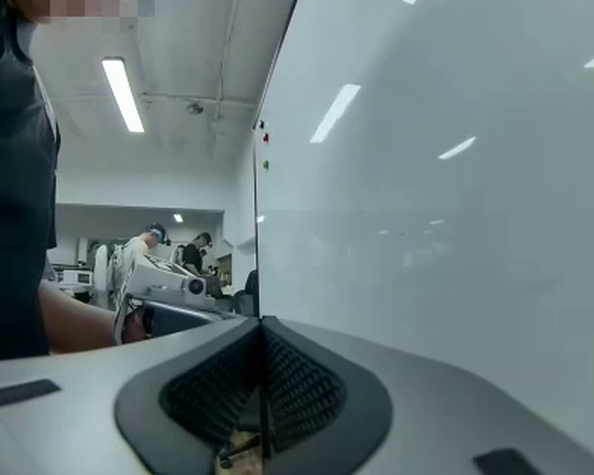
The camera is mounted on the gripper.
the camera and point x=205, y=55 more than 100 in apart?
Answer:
Nope.
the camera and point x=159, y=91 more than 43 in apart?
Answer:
Yep.
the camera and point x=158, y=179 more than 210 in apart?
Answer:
Nope.
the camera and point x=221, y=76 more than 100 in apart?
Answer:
Nope.
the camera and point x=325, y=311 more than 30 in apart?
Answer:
Nope.
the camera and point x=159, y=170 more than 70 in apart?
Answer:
Yep.
